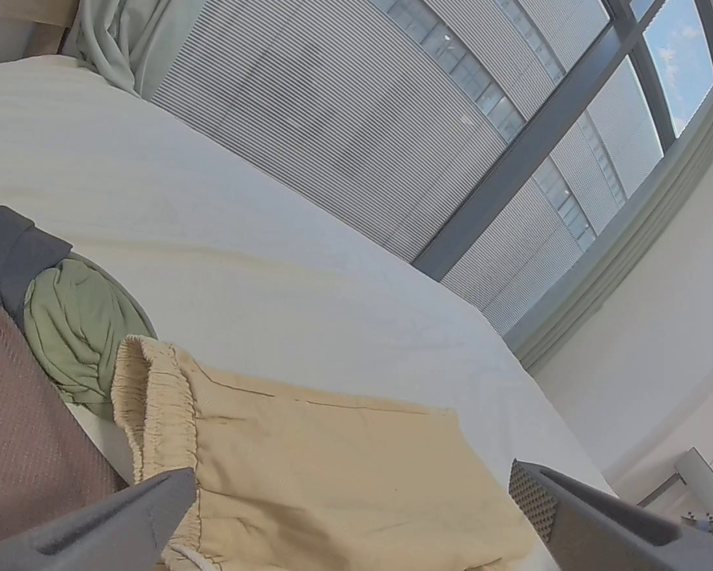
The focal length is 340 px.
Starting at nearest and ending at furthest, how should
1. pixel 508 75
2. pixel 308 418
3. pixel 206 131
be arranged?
pixel 308 418
pixel 206 131
pixel 508 75

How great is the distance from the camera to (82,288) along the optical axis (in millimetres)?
194

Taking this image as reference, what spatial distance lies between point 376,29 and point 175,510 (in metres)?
1.305

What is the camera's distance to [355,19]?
37.37 inches

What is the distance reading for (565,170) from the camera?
4.631 ft

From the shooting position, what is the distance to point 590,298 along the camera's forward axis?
169.0 centimetres

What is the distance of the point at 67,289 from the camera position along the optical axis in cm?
18.3

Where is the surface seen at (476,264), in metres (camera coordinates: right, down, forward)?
(0.567, -0.099, 1.546)

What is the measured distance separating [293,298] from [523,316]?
165.8 centimetres

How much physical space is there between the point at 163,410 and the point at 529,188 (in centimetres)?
160.9

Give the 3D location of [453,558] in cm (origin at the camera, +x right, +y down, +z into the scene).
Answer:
(7.4, 20.0, 20.0)

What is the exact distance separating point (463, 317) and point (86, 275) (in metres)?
1.205

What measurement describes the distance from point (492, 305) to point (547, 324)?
347 mm

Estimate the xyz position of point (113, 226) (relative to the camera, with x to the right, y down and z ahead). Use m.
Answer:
(-0.267, -0.068, 0.320)

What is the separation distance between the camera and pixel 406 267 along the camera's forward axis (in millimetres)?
1271

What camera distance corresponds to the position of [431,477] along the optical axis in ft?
1.166

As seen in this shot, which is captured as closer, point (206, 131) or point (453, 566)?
point (453, 566)

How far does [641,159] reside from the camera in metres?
1.511

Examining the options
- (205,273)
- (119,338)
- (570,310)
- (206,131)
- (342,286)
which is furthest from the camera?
(570,310)

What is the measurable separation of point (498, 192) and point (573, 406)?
4.321 ft

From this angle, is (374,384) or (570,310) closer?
(374,384)

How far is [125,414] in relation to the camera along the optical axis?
0.169 m

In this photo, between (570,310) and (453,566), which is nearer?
(453,566)
